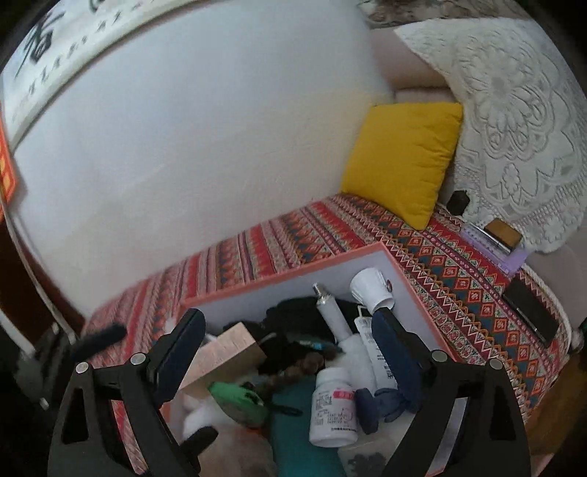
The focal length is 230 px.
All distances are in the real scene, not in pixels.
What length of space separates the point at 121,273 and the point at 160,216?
0.333 meters

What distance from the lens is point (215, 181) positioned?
67.0 cm

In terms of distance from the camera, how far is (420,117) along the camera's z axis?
46.3cm

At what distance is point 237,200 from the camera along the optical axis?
0.722 metres

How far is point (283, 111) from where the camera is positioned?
1.972 ft

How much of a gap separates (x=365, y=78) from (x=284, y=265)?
677 mm

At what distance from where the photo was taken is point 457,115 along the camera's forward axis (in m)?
0.364

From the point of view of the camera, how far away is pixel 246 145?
0.635 metres

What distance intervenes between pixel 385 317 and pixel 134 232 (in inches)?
33.01

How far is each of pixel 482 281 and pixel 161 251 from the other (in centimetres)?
94.8

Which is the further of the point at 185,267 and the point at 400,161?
the point at 185,267

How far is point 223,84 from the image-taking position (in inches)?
20.19

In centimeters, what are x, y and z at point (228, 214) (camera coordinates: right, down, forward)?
(-20.7, -11.5, 74.0)

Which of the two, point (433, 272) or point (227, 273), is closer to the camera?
point (433, 272)

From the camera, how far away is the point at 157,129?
0.529m

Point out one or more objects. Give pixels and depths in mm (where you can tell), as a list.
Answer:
- green toy [239,400]
- black phone [531,312]
- bedspread [293,241]: 574 mm
- white cup [371,289]
- yellow cushion [403,161]: 522 mm
- silver spray bottle [330,312]

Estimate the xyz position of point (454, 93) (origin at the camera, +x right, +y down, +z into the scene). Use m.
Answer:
(0.431, -0.407, 0.365)

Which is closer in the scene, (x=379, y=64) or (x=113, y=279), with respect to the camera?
(x=379, y=64)
